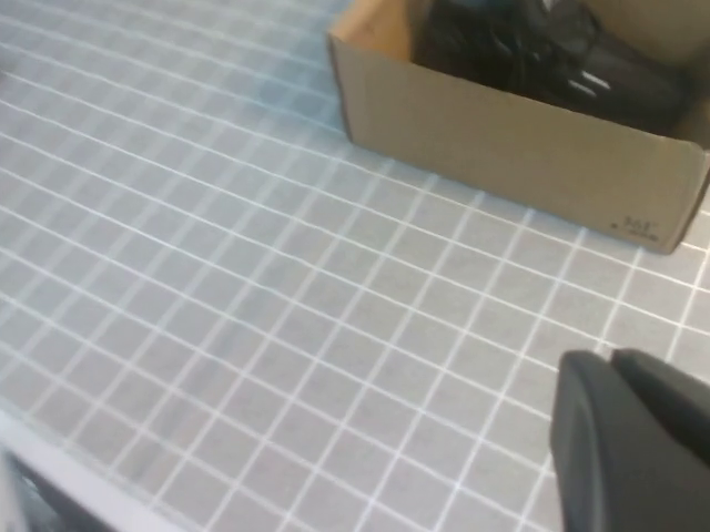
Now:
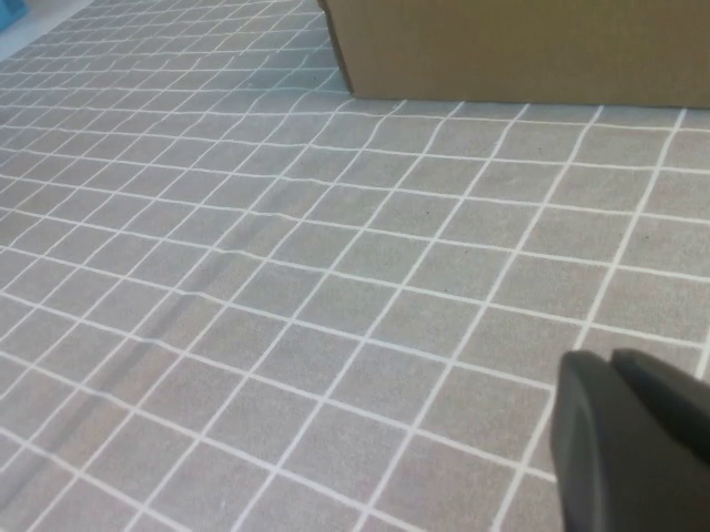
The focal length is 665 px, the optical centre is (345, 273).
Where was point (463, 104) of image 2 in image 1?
[437, 178]
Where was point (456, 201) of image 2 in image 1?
[428, 276]
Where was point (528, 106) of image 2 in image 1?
[484, 194]
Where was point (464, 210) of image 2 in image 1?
[433, 285]
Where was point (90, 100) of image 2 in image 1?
[102, 67]
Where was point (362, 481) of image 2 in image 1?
[366, 486]
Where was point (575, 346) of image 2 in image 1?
[492, 412]
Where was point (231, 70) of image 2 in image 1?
[238, 68]
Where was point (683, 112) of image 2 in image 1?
[584, 231]
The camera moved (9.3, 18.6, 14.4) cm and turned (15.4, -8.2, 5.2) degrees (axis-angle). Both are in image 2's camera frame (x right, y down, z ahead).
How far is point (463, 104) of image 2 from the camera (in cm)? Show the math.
Same point in image 1: (437, 178)
Lens distortion: small
Without the rotation = (437, 178) rotated by (-15.4, 8.2, -5.2) degrees = (535, 345)
Parallax in y = 345 - 104 = 241 px
Pixels from centre = 345 - 273 = 72 px
Depth = (focal length * move down - pixels from centre * move ahead) / parallax = (665 * 18.6 - 72 * 14.4) / 241 = (12369 - 1036.8) / 241 = 11332.2 / 241 = 47.0 cm
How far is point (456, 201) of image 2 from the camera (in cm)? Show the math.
Same point in image 1: (428, 276)
Lens distortion: small
Without the rotation = (428, 276) rotated by (-15.4, 8.2, -5.2) degrees = (541, 450)
Parallax in y = 450 - 201 = 249 px
Pixels from centre = 450 - 273 = 177 px
Depth = (focal length * move down - pixels from centre * move ahead) / parallax = (665 * 18.6 - 177 * 14.4) / 249 = (12369 - 2548.8) / 249 = 9820.2 / 249 = 39.4 cm
